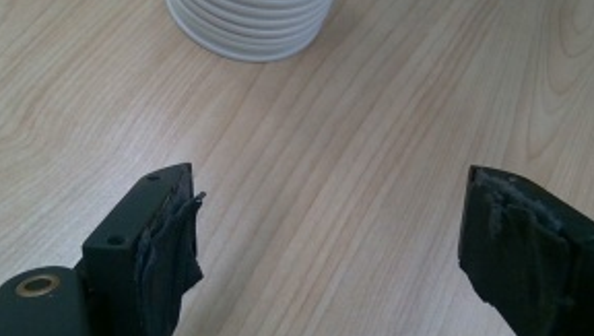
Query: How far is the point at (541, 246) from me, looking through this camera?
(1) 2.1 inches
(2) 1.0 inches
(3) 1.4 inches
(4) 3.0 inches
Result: 4
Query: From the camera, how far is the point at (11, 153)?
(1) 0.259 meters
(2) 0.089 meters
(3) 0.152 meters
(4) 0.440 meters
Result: 3
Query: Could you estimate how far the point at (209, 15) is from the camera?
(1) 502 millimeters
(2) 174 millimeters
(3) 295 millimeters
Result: 2
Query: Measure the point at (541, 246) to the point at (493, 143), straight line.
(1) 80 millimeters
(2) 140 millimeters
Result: 2
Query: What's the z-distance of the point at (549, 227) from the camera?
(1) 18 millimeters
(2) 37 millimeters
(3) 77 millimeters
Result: 3
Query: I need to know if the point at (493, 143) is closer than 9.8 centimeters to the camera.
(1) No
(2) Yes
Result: 1
